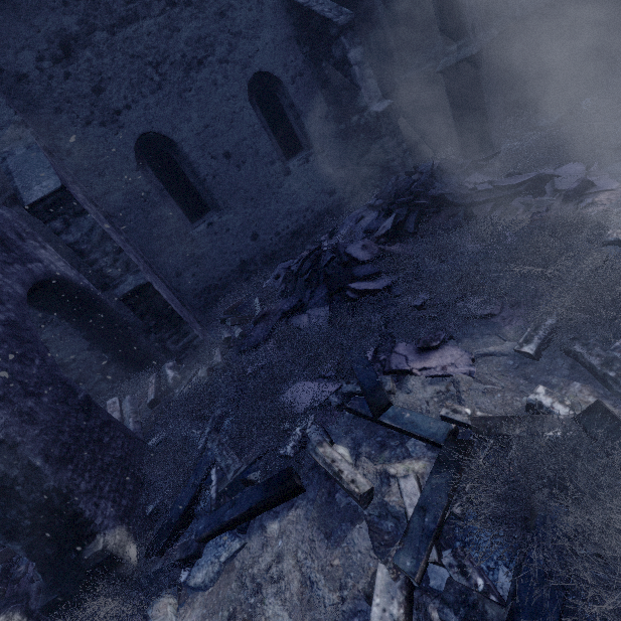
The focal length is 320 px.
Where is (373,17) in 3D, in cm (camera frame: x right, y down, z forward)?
(159, -730, 811)

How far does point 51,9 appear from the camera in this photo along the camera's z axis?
5.75 meters

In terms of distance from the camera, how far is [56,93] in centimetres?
606

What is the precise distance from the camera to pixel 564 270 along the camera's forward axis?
3.66 meters

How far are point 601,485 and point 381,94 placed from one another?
950cm

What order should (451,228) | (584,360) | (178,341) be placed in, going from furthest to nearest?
(178,341) → (451,228) → (584,360)

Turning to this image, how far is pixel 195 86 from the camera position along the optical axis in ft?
22.7

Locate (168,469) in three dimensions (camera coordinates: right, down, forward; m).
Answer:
(-1.88, 2.11, 4.25)

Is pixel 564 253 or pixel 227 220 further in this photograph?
pixel 227 220

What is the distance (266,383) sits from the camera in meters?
4.68

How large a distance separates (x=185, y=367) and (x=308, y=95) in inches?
278

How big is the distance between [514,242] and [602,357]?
6.74 ft

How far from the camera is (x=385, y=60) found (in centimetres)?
854

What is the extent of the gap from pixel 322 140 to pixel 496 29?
4102mm

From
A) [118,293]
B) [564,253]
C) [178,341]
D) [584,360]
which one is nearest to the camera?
[584,360]

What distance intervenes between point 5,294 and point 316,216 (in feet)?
21.9

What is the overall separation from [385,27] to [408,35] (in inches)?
24.7

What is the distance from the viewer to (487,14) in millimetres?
6509

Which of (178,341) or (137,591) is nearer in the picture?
(137,591)

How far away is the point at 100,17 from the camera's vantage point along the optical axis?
6030 mm

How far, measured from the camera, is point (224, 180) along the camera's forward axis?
25.2 feet

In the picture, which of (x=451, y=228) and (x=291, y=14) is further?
(x=291, y=14)

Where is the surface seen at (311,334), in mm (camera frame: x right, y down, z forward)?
(18, 365, 4812)
